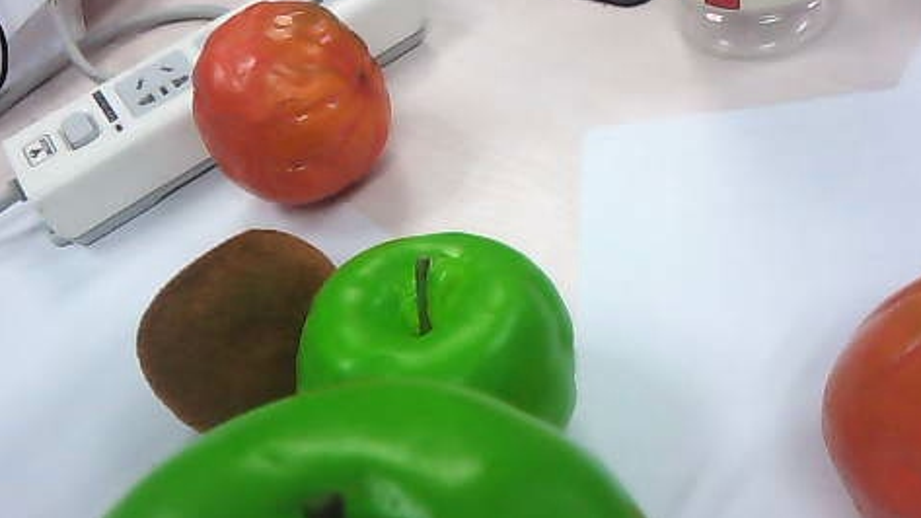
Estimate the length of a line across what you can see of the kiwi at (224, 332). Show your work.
True span ≈ 6.6 cm
Opposite edges: (195, 427), (257, 230)
Apparent span = √((257 - 195)² + (427 - 230)²) = 207 px
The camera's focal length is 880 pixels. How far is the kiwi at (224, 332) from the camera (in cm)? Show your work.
Distance = focal length × true span / apparent span = 880 × 6.6 / 207 = 28.1 cm
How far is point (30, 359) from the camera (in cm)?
36.1
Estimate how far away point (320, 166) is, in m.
0.337
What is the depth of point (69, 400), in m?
0.342
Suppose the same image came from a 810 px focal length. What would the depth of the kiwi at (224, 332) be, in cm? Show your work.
Distance = focal length × true span / apparent span = 810 × 6.6 / 207 = 25.8 cm
